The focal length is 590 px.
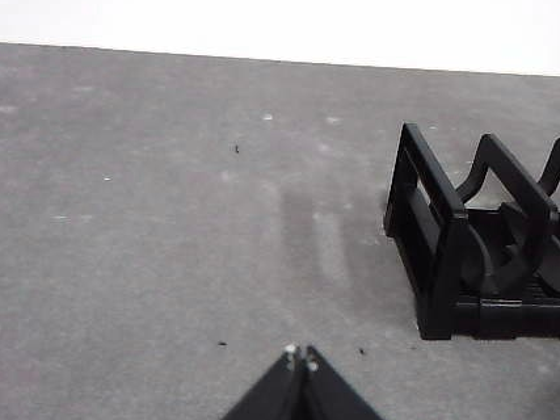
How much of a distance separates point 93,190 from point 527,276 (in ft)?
0.987

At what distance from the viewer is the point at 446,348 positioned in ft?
1.041

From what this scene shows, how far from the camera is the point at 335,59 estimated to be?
0.780 m

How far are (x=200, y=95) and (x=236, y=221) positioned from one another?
0.260 m

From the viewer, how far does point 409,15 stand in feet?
2.482

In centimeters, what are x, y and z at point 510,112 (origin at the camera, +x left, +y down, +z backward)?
(-25.4, -10.7, -65.7)

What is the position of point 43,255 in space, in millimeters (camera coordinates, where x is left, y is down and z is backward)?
(143, 28, -367)

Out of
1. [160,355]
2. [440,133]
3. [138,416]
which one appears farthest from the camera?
[440,133]

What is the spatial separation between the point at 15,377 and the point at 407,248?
235 millimetres

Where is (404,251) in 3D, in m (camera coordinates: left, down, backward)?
(-0.082, 0.027, -0.387)

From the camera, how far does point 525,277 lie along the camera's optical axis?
1.021ft

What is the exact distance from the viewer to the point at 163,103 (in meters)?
0.606

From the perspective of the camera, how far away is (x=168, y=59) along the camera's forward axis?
74.1 centimetres

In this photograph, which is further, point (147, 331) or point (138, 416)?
point (147, 331)

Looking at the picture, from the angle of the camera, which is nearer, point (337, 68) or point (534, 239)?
point (534, 239)

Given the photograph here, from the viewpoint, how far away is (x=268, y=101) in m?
0.632

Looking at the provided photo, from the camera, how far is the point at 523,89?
734 mm

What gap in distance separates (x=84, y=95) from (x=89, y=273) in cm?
30.8

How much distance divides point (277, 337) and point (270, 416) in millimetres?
224

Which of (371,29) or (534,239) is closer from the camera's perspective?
(534,239)

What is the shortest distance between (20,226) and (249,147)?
205mm

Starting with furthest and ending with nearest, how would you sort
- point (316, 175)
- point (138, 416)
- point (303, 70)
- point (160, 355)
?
point (303, 70) → point (316, 175) → point (160, 355) → point (138, 416)

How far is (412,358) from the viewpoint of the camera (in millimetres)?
308
